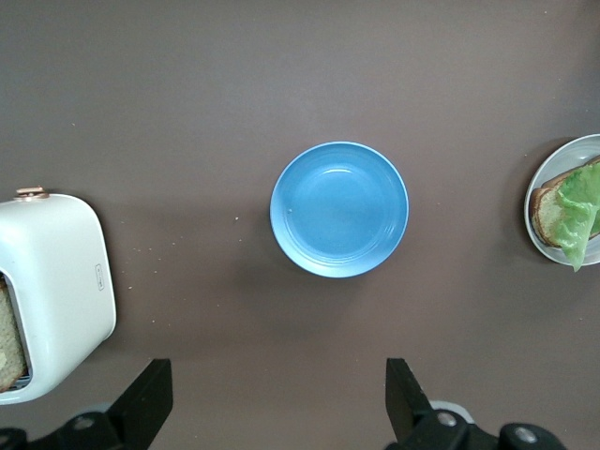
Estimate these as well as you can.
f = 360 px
(1) Compute the depth of the bread slice at [10, 343] in camera coordinates. A rough figure will do. Answer in a sentence.
Solution: Its depth is about 0.39 m.
(2) Give the lateral move that would center the gripper on the bread slice at [10, 343]. A rough figure will do. Tell me briefly.
Solution: 0.30 m to the left, more or less.
